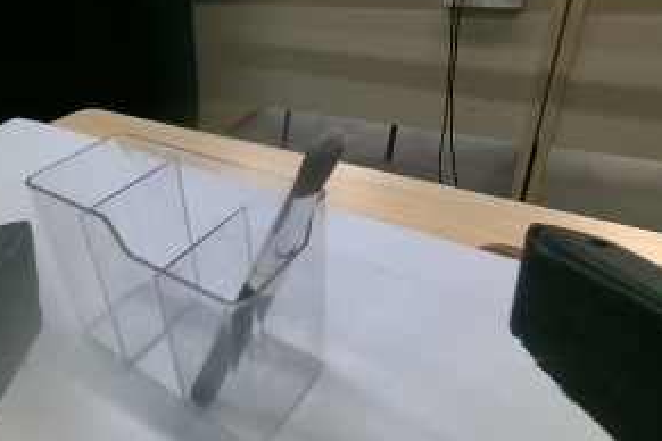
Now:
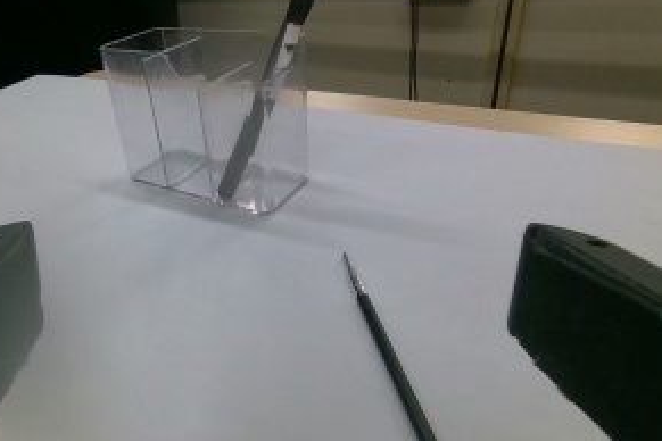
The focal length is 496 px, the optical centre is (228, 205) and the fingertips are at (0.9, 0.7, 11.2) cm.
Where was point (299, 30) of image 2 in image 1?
[314, 203]
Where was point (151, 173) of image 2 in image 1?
[103, 333]
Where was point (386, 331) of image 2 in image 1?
out of view
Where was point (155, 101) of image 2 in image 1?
[101, 268]
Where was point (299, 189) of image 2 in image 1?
[307, 391]
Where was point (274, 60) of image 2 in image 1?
[276, 239]
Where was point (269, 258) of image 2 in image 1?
out of view
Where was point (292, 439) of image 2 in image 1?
out of view
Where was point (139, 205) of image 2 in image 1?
[88, 394]
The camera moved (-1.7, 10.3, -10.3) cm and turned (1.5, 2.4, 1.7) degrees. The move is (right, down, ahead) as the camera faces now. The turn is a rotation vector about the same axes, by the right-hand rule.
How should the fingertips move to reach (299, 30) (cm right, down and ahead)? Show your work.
In image 1: (314, 203)
Lens distortion: small
Corrected for the turn = (314, 203) rotated by (-1.5, -2.4, -1.7) degrees = (293, 214)
Shift in y = 214 - 30 = 184 px
Pixels from centre = 214 - 205 = 9 px
Depth = (focal length * move down - pixels from centre * move ahead) / shift = (496 * 10.3 - 9 * (-10.3)) / 184 = (5108.8 - (-92.7)) / 184 = 5201.5 / 184 = 28.3 cm
Right of the camera = (x - centre x) * depth / focal length = (299 - 228) * 28.3 / 496 = 4.1 cm
Down from the camera = (y - centre y) * depth / focal length = (30 - 205) * 28.3 / 496 = -10.0 cm
Offset = (right, down, depth) - fingertips = (4.1, -10.0, 28.3) - (0.9, 0.7, 11.2) = (3.2, -10.7, 17.1) cm
Between the fingers? no
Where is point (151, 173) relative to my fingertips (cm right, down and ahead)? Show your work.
In image 1: (103, 333)
Lens distortion: small
Corrected for the turn = (103, 333) rotated by (-1.5, -2.4, -1.7) degrees = (84, 353)
Shift in y = 353 - 173 = 180 px
Pixels from centre = 353 - 205 = 148 px
Depth = (focal length * move down - pixels from centre * move ahead) / shift = (496 * 10.3 - 148 * (-10.3)) / 180 = (5108.8 - (-1524.4)) / 180 = 6633.2 / 180 = 36.9 cm
Right of the camera = (x - centre x) * depth / focal length = (151 - 228) * 36.9 / 496 = -5.7 cm
Down from the camera = (y - centre y) * depth / focal length = (173 - 205) * 36.9 / 496 = -2.4 cm
Offset = (right, down, depth) - fingertips = (-5.7, -2.4, 36.9) - (0.9, 0.7, 11.2) = (-6.6, -3.1, 25.7) cm
Between the fingers? no
